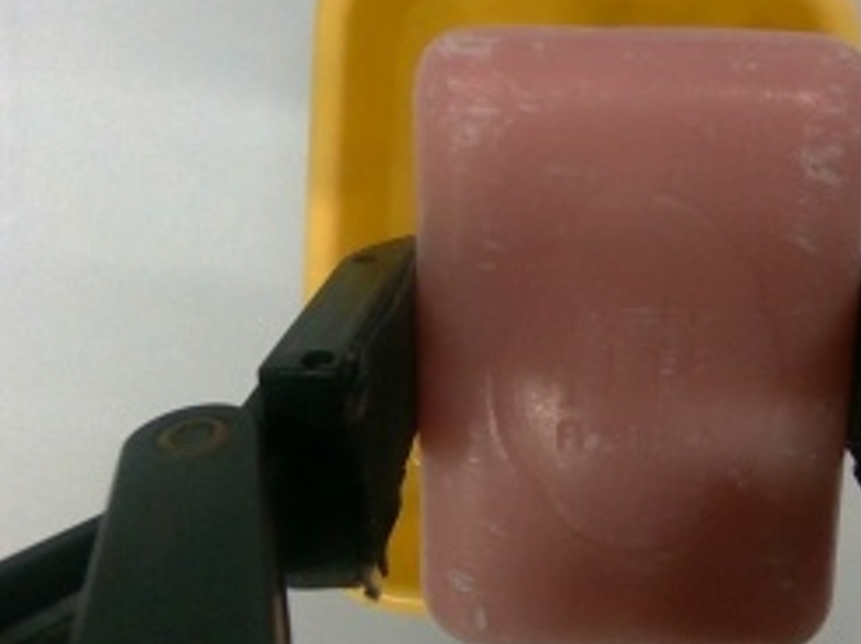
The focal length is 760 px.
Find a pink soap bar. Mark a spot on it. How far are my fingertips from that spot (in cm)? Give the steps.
Where the fingertips would meet: at (608, 306), depth ~ 11.2 cm
Pink soap bar: at (645, 155), depth ~ 7.9 cm
Forward = object depth - fingertip depth = 7.9 - 11.2 = -3.3 cm
Right of the fingertips ~ 0.1 cm
Down from the fingertips ~ -1.8 cm
Distance = sqrt(forward**2 + right**2 + down**2) = sqrt((-3.3)**2 + 0.1**2 + (-1.8)**2) = 3.8 cm
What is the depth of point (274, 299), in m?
0.177
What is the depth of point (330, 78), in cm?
13.4
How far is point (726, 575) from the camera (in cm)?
8.3
